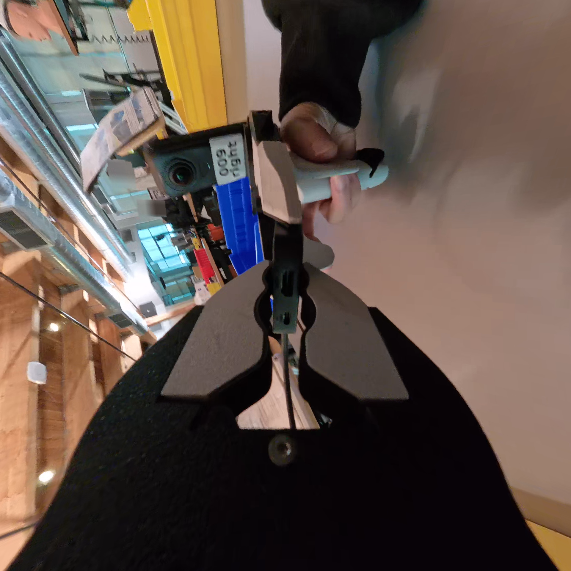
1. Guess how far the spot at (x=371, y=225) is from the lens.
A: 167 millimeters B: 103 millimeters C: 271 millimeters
C
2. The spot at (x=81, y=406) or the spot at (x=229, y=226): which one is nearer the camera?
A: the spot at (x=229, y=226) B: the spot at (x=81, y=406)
A
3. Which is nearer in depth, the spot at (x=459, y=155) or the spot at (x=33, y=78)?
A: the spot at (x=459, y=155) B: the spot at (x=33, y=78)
A
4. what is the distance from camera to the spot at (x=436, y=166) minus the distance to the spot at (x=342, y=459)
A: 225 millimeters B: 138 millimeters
B
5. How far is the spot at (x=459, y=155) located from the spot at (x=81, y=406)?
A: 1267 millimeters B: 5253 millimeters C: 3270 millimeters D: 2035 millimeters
B
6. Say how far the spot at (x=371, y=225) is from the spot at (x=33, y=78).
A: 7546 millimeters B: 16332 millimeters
A
